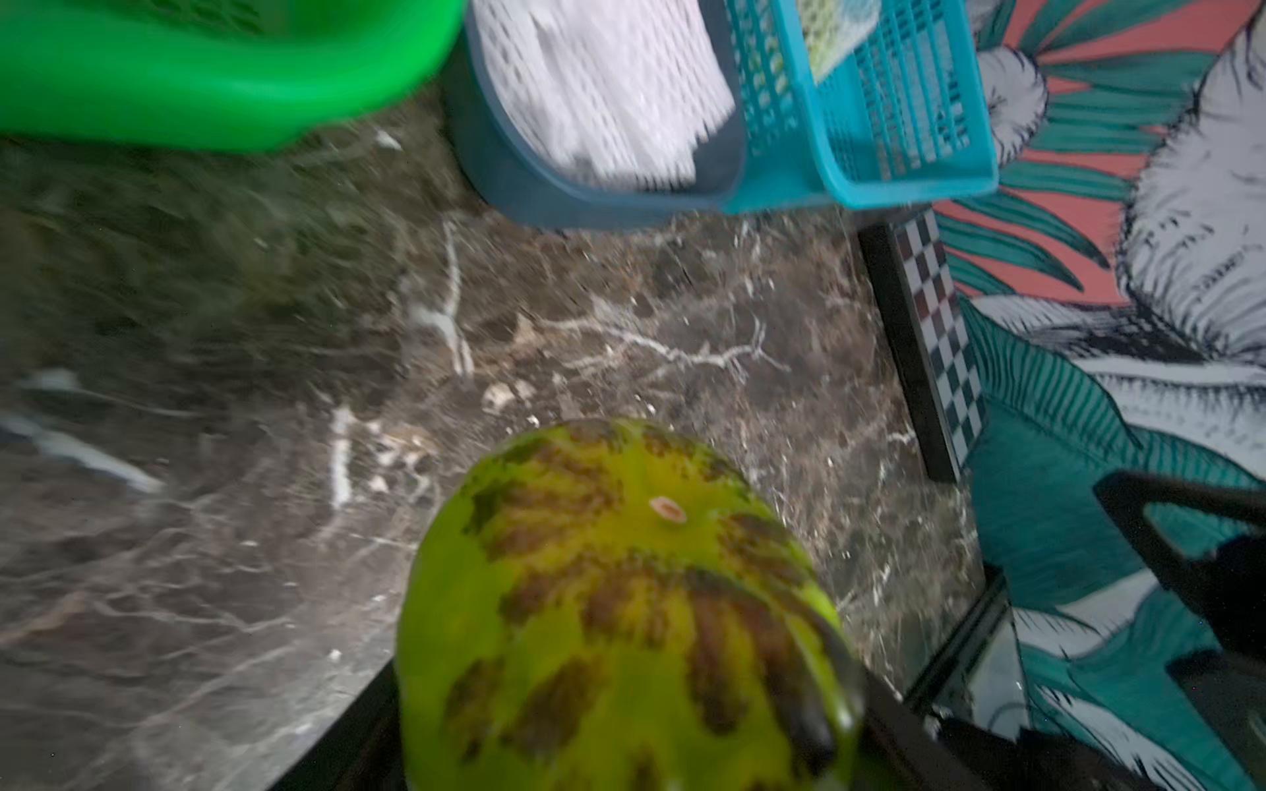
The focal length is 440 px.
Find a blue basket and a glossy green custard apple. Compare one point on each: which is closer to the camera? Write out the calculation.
Blue basket: pixel (877, 138), depth ~ 48.8 cm
Glossy green custard apple: pixel (622, 646), depth ~ 4.9 cm
Comparison: 4.9 < 48.8
Closer to the camera: glossy green custard apple
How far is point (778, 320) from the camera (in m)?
0.37
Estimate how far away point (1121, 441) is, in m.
0.52
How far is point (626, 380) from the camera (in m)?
0.27
